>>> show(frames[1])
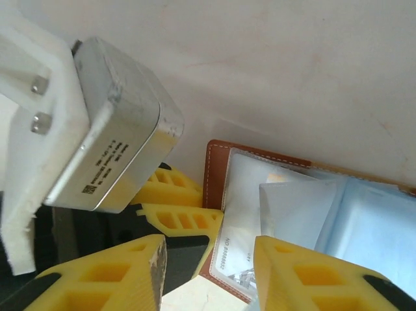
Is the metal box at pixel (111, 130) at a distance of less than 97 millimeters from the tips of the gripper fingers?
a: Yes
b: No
a
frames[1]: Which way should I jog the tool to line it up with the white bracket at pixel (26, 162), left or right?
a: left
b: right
a
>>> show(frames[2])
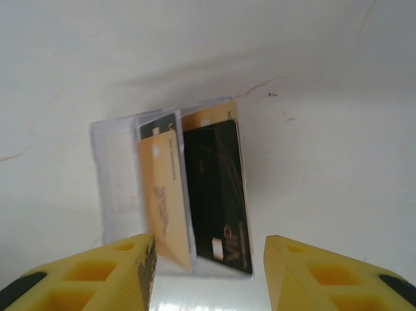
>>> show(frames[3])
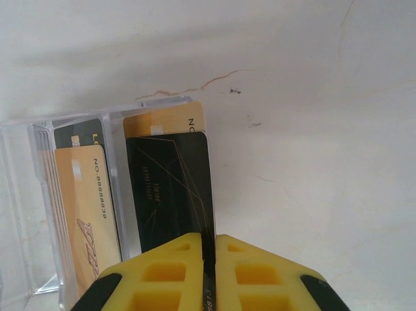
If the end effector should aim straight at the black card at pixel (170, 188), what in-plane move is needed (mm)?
left: 15 millimeters and up: 18 millimeters
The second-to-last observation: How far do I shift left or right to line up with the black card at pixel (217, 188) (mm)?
right: 5 millimeters
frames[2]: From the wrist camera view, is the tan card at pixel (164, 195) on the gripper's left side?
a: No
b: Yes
b
